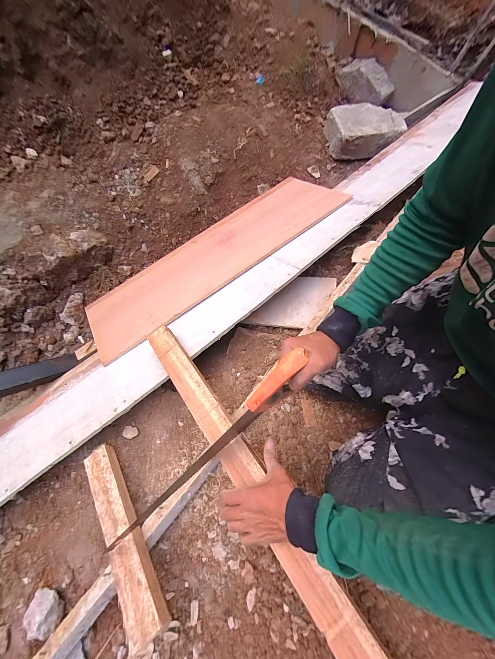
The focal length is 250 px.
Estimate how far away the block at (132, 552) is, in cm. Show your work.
Endpoints: (102, 444), (150, 653)
True size: about 43.5 cm
Apparent size = sqrt((150 - 102)^2 + (653 - 444)^2) = 214 px
Distance from the camera = focal length * true size / apparent size = 250 * 43.5 / 214 = 50.8 cm
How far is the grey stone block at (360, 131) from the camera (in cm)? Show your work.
Endpoints: (323, 129), (407, 129)
True size: about 35.5 cm
Apparent size = 407 - 323 = 84 px
Distance from the camera = focal length * true size / apparent size = 250 * 35.5 / 84 = 105.7 cm
